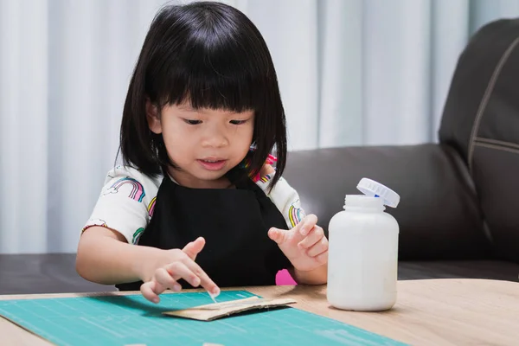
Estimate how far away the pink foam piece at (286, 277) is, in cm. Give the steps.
Endpoints: (275, 283), (296, 283)
Real span ≈ 2.3 cm
Apparent span = 296 - 275 = 21 px
Focal length ≈ 1470 px
Distance from the camera = focal length × real span / apparent span = 1470 × 2.3 / 21 = 161.0 cm
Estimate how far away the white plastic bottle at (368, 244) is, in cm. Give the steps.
Endpoints: (365, 178), (361, 311)
Real span ≈ 11.5 cm
Apparent span = √((365 - 361)² + (311 - 178)²) = 133 px
Distance from the camera = focal length × real span / apparent span = 1470 × 11.5 / 133 = 127.1 cm
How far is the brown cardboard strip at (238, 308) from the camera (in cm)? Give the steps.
Endpoints: (163, 313), (296, 301)
Real span ≈ 11.2 cm
Apparent span = √((296 - 163)² + (313 - 301)²) = 134 px
Distance from the camera = focal length × real span / apparent span = 1470 × 11.2 / 134 = 122.9 cm
